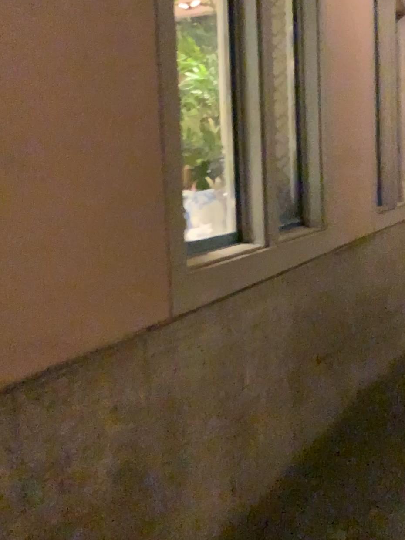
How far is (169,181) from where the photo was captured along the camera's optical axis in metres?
2.46

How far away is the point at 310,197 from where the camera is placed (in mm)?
4179

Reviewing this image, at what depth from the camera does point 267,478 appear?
10.8 ft

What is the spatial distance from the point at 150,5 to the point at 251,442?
1870mm

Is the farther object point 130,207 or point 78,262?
point 130,207

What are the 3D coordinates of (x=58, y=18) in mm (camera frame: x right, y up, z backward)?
(-387, 676, -1840)

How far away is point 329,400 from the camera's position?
169 inches

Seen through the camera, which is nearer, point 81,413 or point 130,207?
point 81,413

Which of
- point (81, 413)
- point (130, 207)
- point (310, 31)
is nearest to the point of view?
point (81, 413)

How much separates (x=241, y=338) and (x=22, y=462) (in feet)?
4.81

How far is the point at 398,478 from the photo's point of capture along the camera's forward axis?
3652mm

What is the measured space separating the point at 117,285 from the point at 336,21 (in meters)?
3.24

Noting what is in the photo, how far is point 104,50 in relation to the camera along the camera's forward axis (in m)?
2.06

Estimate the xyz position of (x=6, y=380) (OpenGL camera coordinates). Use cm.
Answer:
(-47, -26, -168)

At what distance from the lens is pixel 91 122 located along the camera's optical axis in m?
2.00

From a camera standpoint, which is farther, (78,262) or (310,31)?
(310,31)

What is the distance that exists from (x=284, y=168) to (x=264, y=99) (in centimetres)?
51

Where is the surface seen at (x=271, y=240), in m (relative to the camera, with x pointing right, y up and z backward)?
(0.34, 0.15, -3.50)

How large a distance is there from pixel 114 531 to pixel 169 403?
47 cm

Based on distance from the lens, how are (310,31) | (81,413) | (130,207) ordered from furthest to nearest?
(310,31), (130,207), (81,413)

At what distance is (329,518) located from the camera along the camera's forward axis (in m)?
3.15

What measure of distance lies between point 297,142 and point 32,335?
2669mm

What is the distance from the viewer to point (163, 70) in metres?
2.40
